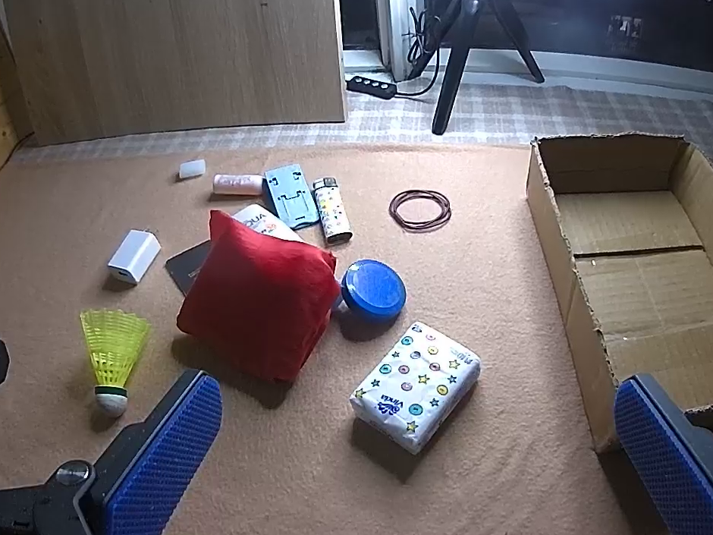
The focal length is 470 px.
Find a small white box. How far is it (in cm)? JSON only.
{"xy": [137, 252], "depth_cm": 38.1}
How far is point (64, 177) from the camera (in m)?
0.52
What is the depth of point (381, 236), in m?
0.41
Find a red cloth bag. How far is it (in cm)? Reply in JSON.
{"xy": [259, 300], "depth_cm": 30.1}
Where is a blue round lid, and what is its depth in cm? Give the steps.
Location: (373, 290)
Edge pixels: (344, 275), (404, 304)
Apparent span = √((404 − 344)² + (304 − 275)²) = 67 px
Actual span ≈ 5.0 cm
Distance = focal length × actual span / apparent span = 470 × 5.0 / 67 = 35.1 cm
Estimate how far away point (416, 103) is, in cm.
56.4
